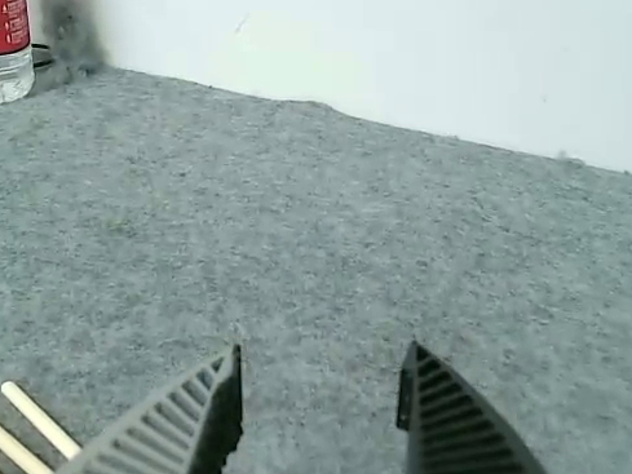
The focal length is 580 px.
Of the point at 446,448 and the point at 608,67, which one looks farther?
the point at 608,67

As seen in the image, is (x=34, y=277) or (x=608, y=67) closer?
(x=34, y=277)

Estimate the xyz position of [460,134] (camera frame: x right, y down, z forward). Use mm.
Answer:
(108, -76, 447)

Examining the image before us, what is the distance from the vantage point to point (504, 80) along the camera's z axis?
1.377 feet

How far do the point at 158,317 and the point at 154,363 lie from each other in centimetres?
2.8

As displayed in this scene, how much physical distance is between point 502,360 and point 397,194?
138 mm

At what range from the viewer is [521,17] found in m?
0.395

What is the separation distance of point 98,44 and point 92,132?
112 millimetres

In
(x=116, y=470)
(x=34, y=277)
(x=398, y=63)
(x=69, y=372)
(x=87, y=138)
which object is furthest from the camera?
(x=398, y=63)

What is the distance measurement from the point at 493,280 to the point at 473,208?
6.9 cm

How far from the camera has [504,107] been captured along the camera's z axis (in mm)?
430

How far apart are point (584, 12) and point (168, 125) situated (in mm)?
283

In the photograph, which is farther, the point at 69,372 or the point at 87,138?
the point at 87,138

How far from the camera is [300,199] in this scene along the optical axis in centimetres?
36.0

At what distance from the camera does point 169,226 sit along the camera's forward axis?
12.71 inches

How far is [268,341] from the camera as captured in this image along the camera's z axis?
26.6cm

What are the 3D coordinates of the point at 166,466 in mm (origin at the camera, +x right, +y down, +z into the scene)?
(-23, 35, 87)

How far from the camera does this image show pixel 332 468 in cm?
22.1

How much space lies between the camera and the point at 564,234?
1.199 ft

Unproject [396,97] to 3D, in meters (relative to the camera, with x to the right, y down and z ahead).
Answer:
(0.059, -0.104, 0.442)

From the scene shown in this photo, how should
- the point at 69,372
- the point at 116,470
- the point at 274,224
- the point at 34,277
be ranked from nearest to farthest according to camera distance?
the point at 116,470
the point at 69,372
the point at 34,277
the point at 274,224

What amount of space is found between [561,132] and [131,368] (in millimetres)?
342

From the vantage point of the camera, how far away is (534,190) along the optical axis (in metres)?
0.403
